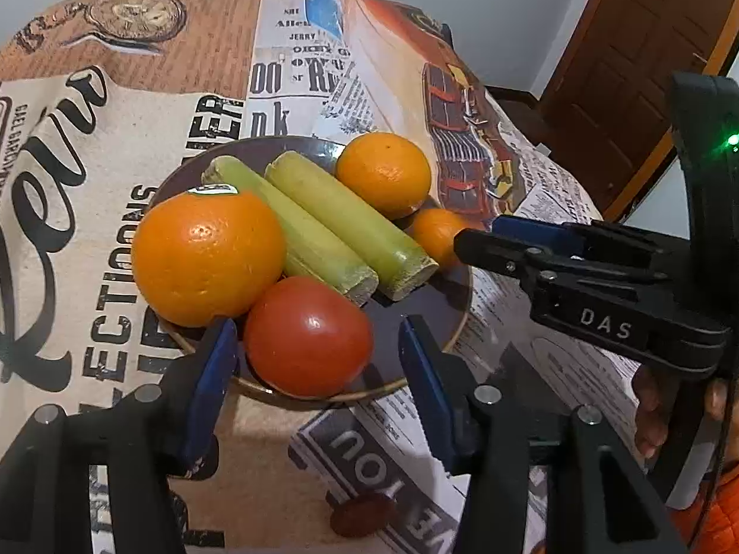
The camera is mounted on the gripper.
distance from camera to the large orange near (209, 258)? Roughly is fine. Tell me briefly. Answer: About 13 centimeters.
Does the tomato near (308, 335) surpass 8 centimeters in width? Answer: nope
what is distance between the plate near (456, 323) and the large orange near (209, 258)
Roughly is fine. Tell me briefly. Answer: About 13 centimeters.
